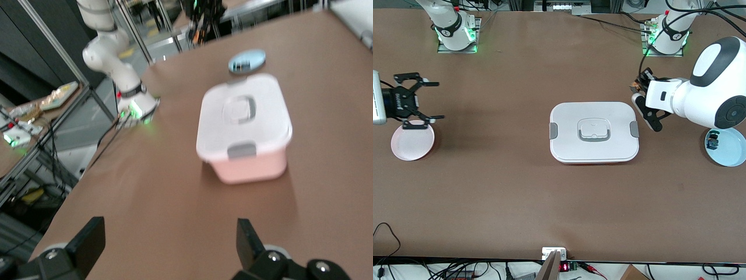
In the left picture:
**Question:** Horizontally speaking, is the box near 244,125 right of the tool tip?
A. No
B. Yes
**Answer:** B

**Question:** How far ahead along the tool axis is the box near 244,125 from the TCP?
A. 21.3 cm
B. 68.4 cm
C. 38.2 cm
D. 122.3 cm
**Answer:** C

